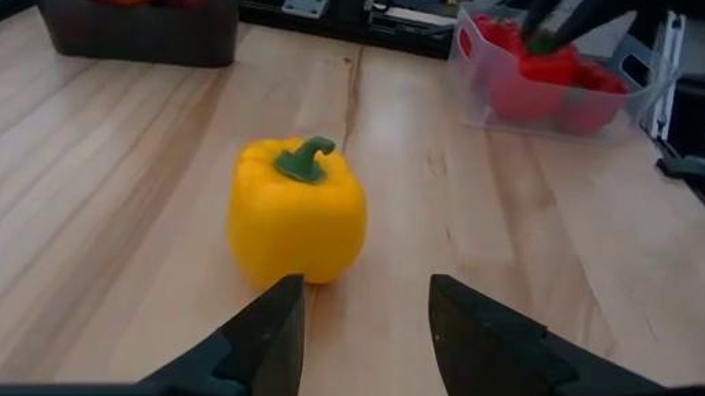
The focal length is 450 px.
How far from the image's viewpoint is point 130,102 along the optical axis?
0.385 metres

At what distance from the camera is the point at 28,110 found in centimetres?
35.1

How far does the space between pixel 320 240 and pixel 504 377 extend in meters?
0.157

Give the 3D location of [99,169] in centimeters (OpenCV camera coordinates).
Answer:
(-18.2, -2.1, 31.1)

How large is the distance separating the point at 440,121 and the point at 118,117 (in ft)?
0.979

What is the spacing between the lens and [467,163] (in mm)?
401

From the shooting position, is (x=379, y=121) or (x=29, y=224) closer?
(x=29, y=224)

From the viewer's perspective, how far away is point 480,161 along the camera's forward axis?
1.344 feet

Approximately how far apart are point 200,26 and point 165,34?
3.6 centimetres

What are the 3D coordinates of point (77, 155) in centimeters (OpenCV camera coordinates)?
(-20.4, -3.2, 31.9)

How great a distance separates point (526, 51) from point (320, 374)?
357mm

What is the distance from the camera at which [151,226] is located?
0.278 meters

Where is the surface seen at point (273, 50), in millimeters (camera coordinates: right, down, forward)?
(-92, -172, 521)

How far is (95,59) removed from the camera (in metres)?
0.434

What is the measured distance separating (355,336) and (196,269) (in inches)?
4.01

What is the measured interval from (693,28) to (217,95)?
1.802ft

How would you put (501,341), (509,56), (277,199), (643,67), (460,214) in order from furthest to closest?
(643,67), (509,56), (460,214), (277,199), (501,341)

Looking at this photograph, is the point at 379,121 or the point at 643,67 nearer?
the point at 379,121

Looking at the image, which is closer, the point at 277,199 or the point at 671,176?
the point at 277,199

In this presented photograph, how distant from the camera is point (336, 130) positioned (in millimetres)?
407

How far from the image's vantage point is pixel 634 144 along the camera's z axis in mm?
490

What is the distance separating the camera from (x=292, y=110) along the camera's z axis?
0.423 m

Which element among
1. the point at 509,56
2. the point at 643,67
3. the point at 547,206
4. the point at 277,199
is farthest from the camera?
the point at 643,67
